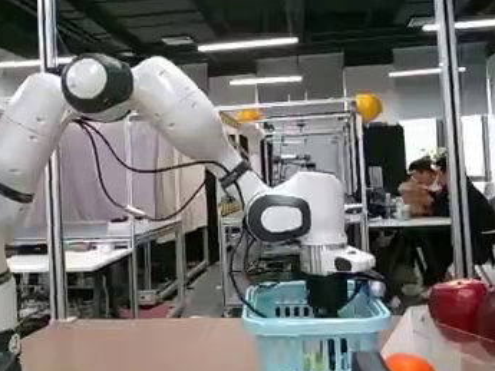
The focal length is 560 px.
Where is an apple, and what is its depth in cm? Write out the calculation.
Location: (455, 300)
Opposite edges: (446, 337), (461, 280)
Span in pixels = √((461 − 446)² + (337 − 280)²) = 59 px
Physical span ≈ 7.1 cm
Distance = focal length × physical span / span in pixels = 560 × 7.1 / 59 = 67.4 cm
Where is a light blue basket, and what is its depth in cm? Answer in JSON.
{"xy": [304, 350], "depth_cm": 83.7}
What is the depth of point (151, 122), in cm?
94.0
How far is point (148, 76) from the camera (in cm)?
91.7
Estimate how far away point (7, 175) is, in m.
0.951
